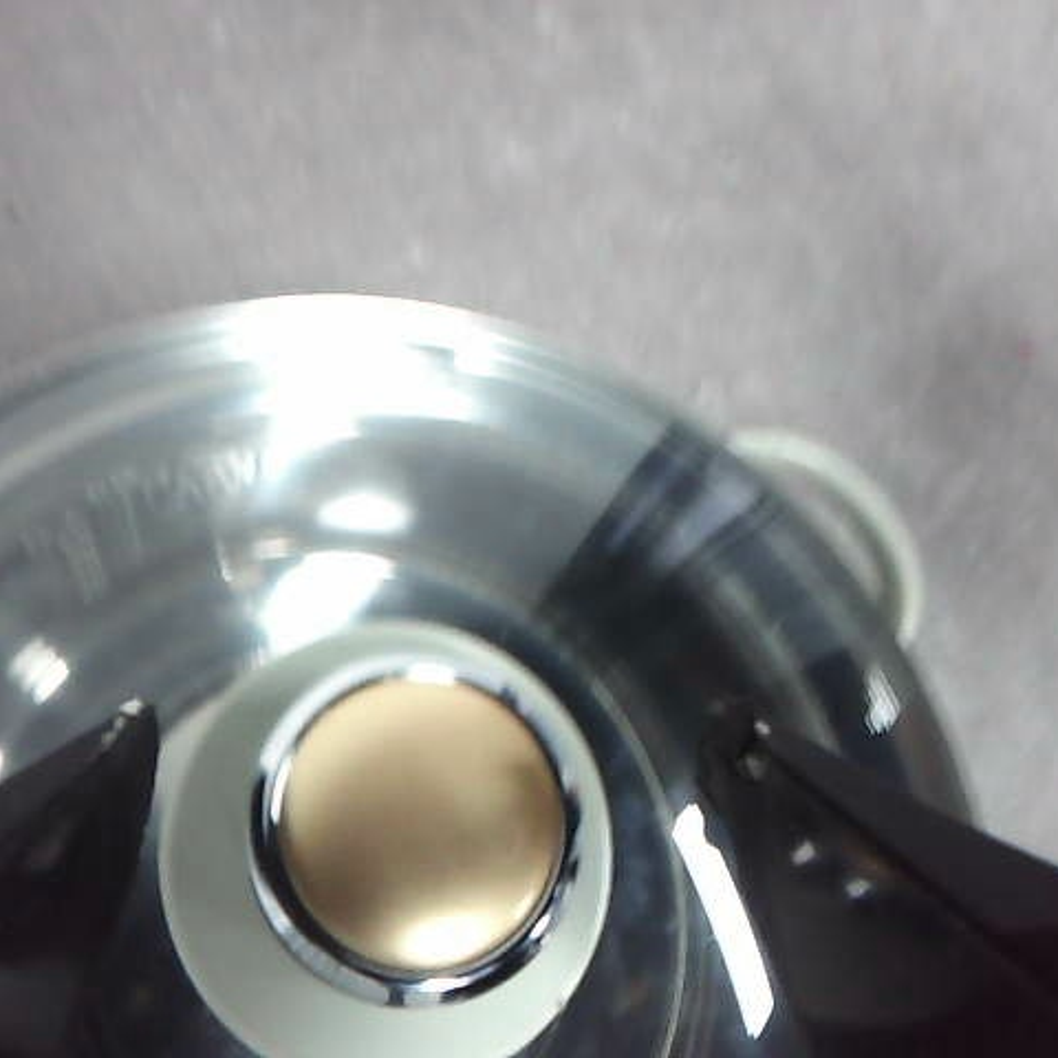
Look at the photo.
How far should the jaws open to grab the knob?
3.9 centimeters
